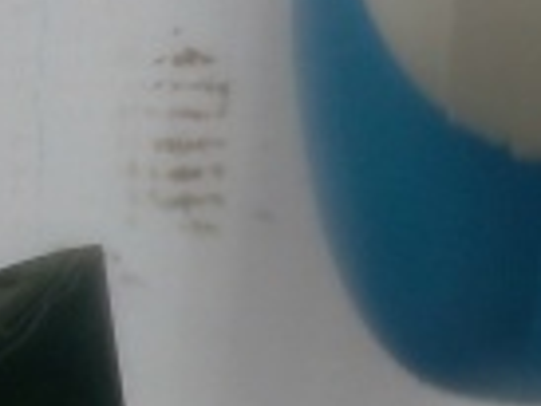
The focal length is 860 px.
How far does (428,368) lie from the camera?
102mm

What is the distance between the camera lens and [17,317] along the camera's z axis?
8.3 centimetres

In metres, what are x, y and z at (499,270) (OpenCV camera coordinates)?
(0.022, 0.006, 0.078)

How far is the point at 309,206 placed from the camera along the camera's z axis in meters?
0.335

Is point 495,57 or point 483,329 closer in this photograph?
point 495,57

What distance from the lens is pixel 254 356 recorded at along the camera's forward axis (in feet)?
1.131

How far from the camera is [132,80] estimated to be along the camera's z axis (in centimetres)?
35.1

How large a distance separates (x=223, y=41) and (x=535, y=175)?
0.923 feet

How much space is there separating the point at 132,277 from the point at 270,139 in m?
0.080

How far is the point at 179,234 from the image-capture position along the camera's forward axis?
35.0cm

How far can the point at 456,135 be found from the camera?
0.070m

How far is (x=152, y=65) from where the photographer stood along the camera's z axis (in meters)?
0.349

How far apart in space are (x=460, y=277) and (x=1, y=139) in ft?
1.028

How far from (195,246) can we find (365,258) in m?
0.260

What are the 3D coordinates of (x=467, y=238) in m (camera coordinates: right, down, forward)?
(0.018, 0.003, 0.077)

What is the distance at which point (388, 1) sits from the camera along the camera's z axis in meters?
0.061

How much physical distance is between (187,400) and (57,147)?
4.49 inches

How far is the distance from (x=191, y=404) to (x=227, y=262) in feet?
0.199

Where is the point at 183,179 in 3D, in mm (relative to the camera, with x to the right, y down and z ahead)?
(-32, -9, 348)
